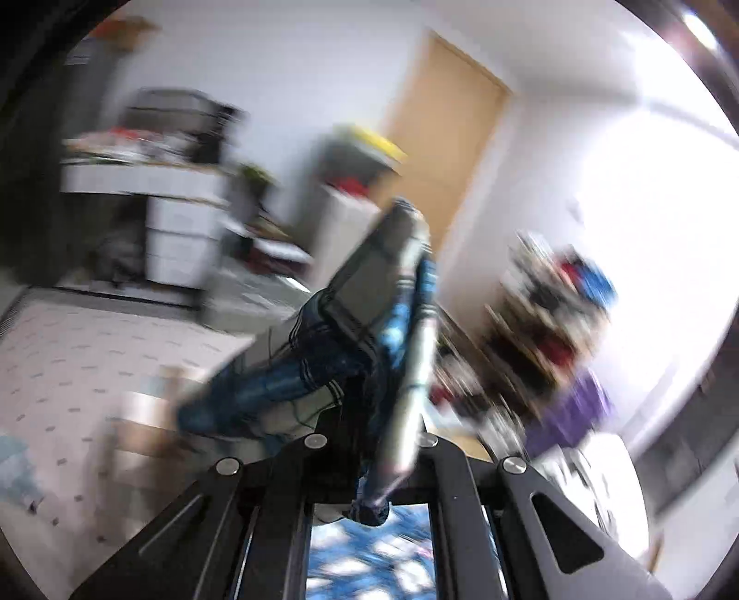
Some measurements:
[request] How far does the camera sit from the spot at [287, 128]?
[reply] 1.37 m
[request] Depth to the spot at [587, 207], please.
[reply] 1.28 m
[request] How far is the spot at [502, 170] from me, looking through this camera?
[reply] 1.76 m
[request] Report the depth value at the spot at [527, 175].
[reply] 1.76 m
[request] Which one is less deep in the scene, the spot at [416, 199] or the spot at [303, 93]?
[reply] The spot at [303, 93]
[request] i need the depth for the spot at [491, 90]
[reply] 1.39 m
